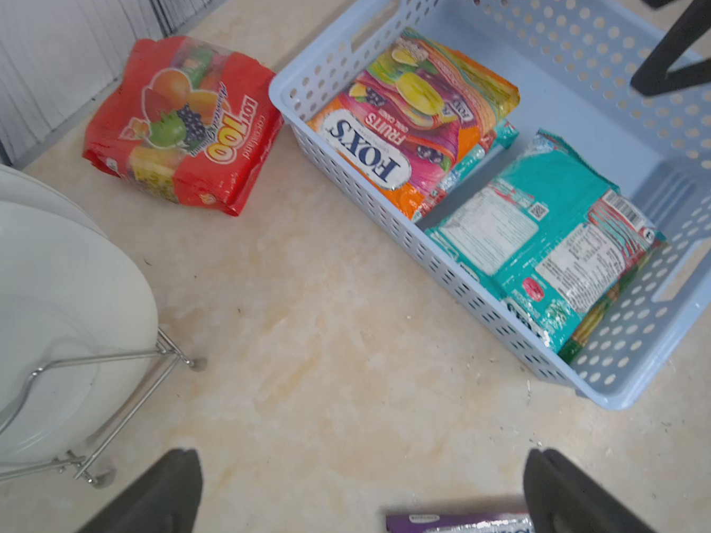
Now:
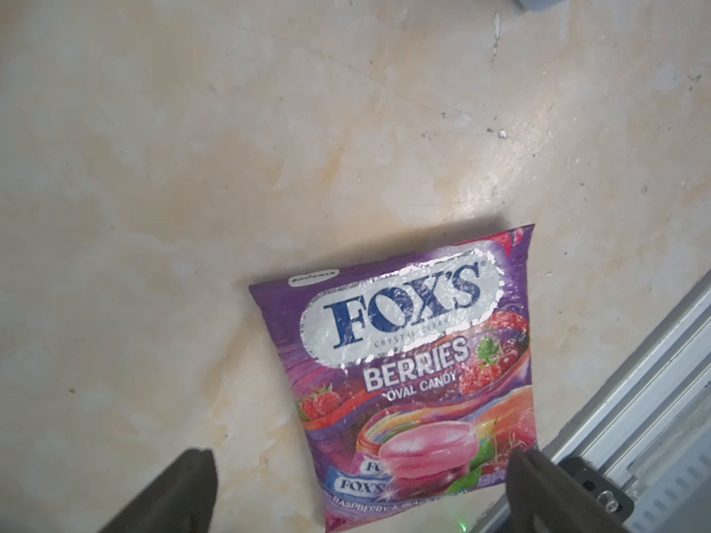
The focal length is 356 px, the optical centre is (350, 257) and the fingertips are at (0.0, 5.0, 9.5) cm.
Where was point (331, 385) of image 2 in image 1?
out of view
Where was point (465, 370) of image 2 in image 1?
out of view
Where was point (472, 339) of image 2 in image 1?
out of view
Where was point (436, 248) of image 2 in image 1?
[500, 513]
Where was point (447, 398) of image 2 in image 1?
out of view
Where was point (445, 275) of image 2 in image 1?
out of view
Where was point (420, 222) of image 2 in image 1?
[490, 492]
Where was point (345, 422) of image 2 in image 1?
out of view
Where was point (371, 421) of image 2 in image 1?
out of view
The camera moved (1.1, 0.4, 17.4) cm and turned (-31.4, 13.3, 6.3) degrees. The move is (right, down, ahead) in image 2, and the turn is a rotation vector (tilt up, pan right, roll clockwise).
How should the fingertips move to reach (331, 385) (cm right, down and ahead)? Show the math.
Match in image 1: out of view, so can't triangulate
Depth ≈ 16.5 cm
Right of the camera ≈ -0.9 cm
Down from the camera ≈ 5.6 cm
From the fingertips = (right, down, depth) - fingertips = (-0.9, 5.6, 16.5) - (0.0, 5.0, 9.5) = (-0.9, 0.6, 7.0) cm
Is that point where the fingertips would close? no
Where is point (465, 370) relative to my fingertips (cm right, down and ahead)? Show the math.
Match in image 1: out of view, so can't triangulate
Depth ≈ 17.3 cm
Right of the camera ≈ 5.5 cm
Down from the camera ≈ 5.2 cm
From the fingertips = (right, down, depth) - fingertips = (5.5, 5.2, 17.3) - (0.0, 5.0, 9.5) = (5.5, 0.2, 7.8) cm
Is that point where the fingertips would close? no
